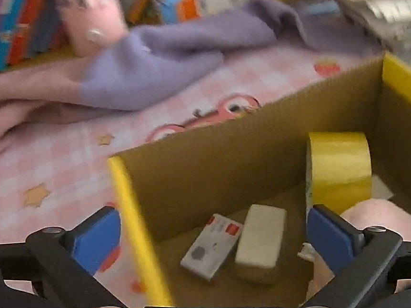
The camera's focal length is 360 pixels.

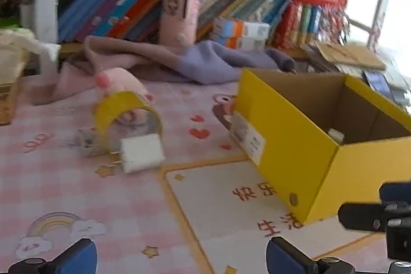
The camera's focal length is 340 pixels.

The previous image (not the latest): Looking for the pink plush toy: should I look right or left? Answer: right
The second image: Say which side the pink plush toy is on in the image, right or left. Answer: left
